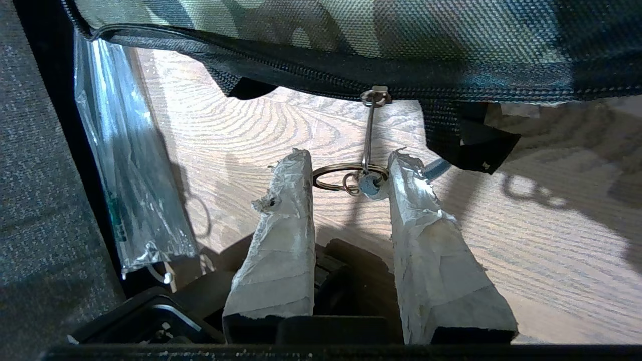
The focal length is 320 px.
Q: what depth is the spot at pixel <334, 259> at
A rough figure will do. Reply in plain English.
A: Looking through the camera, the spot at pixel <334, 259> is about 38 centimeters away.
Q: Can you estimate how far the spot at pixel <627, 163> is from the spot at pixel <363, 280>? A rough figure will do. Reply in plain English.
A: Taking depth into account, the spot at pixel <363, 280> and the spot at pixel <627, 163> are 28 centimeters apart.
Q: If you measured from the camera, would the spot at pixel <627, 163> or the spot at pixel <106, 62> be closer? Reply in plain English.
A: Of the spot at pixel <106, 62> and the spot at pixel <627, 163>, the one nearer the lens is the spot at pixel <627, 163>.
